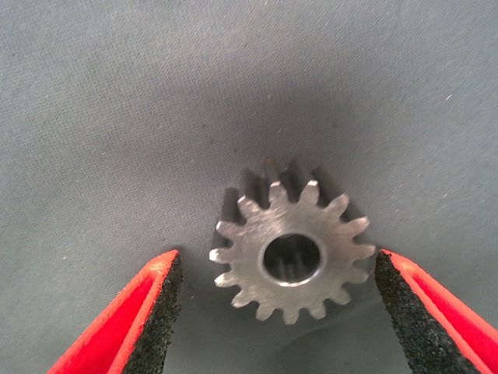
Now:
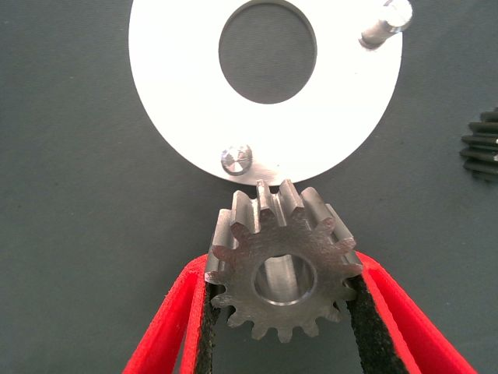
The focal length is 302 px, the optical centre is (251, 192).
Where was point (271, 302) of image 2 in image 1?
moved
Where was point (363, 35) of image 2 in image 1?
out of view
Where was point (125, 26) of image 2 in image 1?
out of view
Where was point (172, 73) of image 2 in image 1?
out of view
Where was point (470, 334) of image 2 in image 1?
out of view
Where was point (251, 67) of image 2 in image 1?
out of view
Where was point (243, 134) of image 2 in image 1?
out of view
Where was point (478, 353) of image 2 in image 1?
out of view
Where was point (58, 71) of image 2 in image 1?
out of view
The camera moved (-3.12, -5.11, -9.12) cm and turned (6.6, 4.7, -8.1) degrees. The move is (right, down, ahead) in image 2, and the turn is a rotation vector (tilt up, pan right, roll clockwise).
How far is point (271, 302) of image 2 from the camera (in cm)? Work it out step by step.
Match in image 1: it moved, so can't triangulate
Depth ≈ 8.1 cm
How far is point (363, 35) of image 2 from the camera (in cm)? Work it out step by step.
Match in image 1: out of view, so can't triangulate
Depth ≈ 14.5 cm
